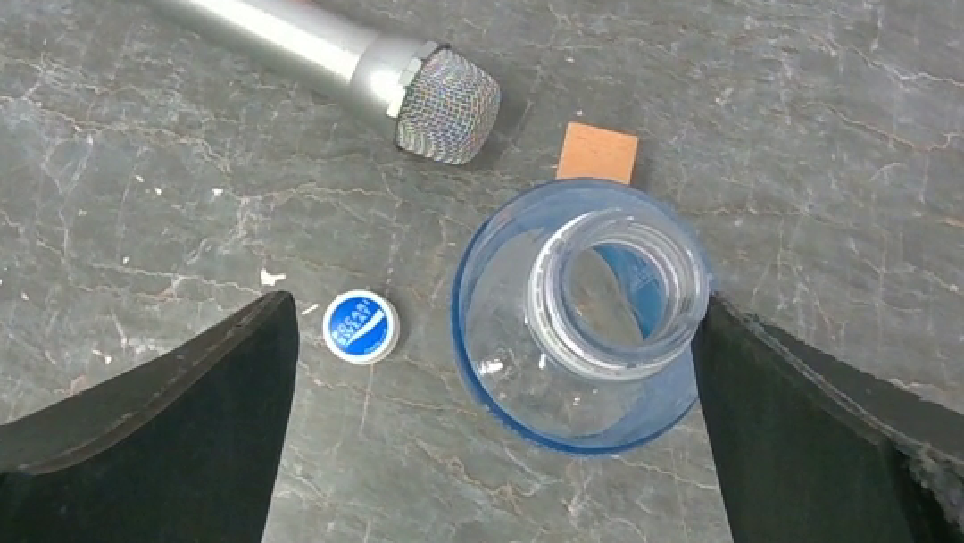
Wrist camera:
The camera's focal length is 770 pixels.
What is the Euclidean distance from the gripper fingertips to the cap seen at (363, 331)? about 6.9 inches
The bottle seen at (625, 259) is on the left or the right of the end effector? right
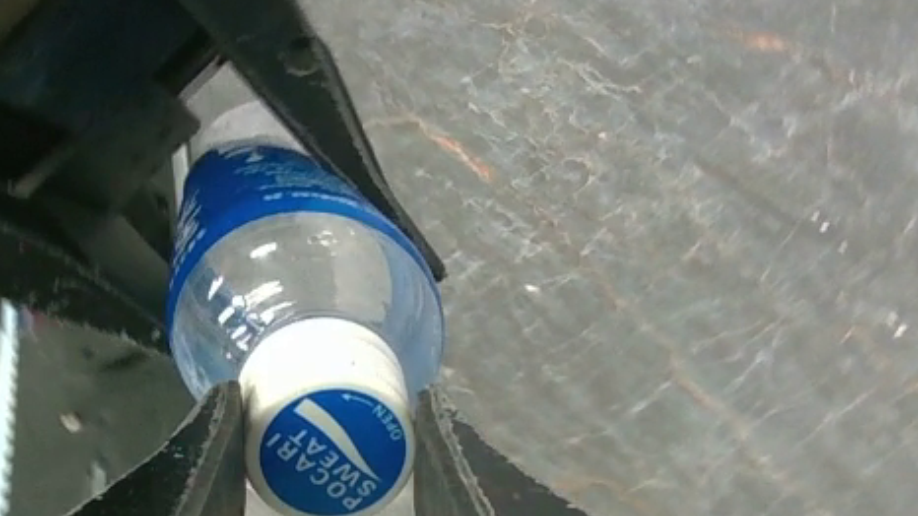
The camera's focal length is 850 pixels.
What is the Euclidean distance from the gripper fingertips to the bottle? about 0.9 inches
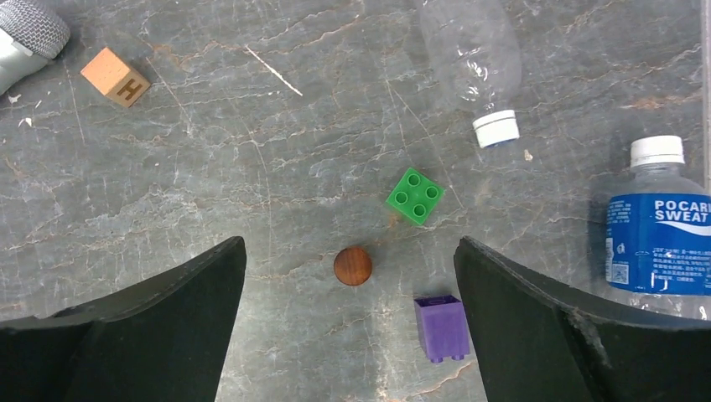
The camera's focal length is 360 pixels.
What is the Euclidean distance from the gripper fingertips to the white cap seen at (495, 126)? about 6.9 inches
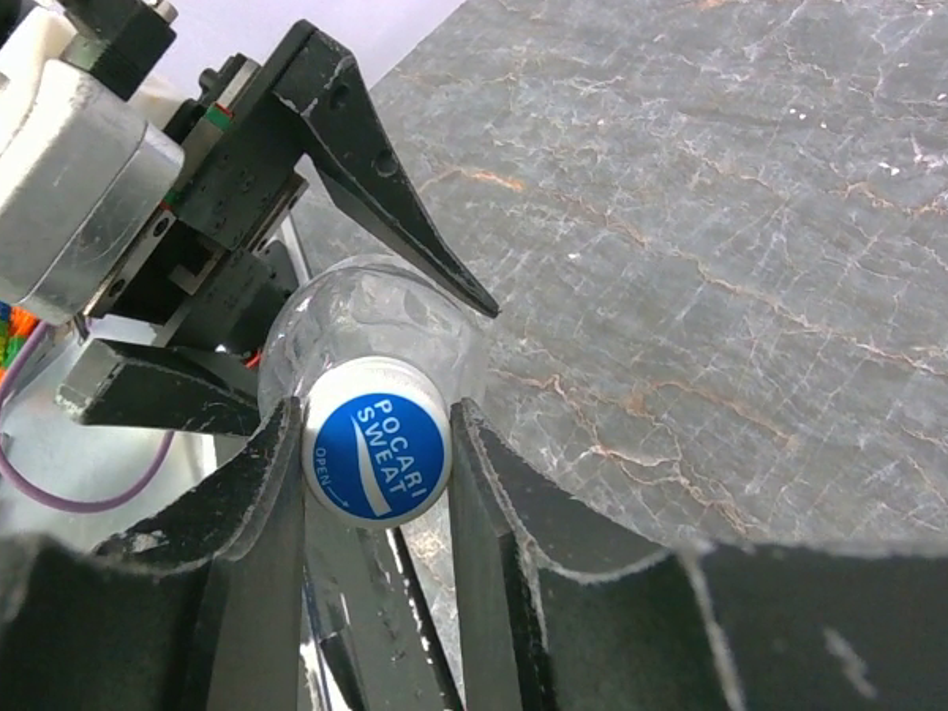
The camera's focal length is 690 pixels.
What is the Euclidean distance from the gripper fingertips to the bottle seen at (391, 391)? about 0.6 inches
